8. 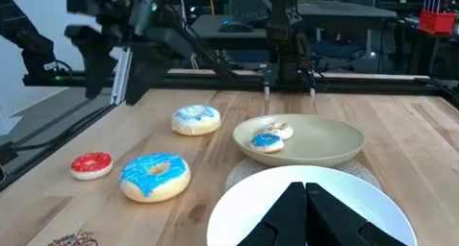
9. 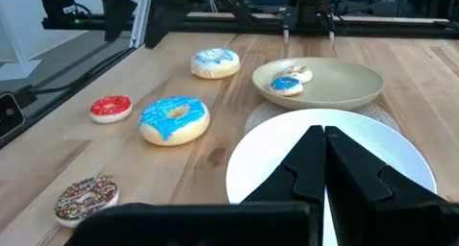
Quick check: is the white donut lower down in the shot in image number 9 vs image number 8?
no

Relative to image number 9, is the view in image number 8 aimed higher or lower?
higher

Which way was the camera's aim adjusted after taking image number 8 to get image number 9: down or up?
down

